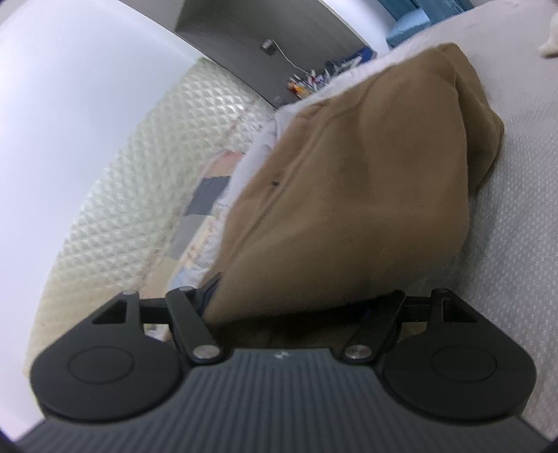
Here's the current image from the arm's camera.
Which of point (78, 244) and point (505, 169) is the camera farther from?
Point (78, 244)
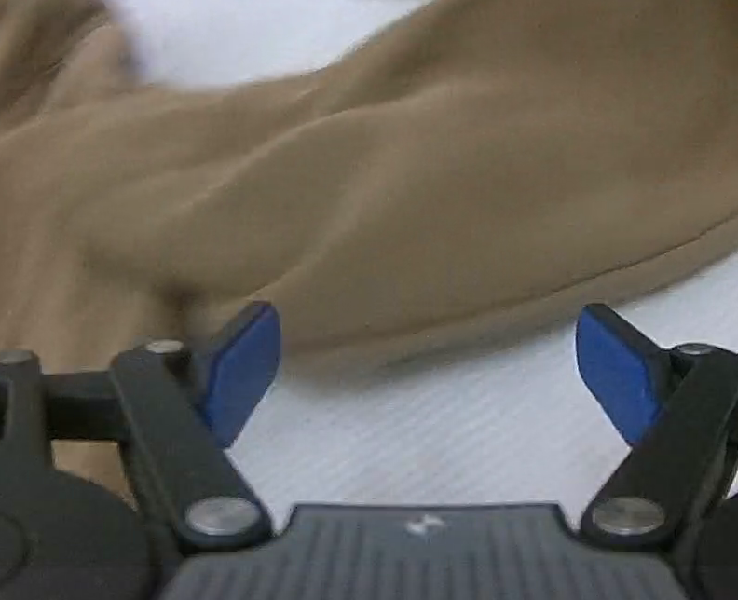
Which of point (658, 268) and point (634, 397) is the camera farther from?
Point (658, 268)
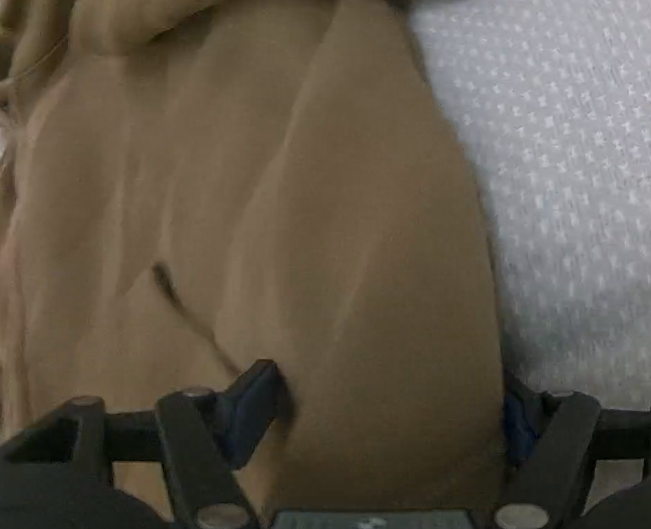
Which of point (530, 327) and point (123, 439) is the camera farther from?
Point (530, 327)
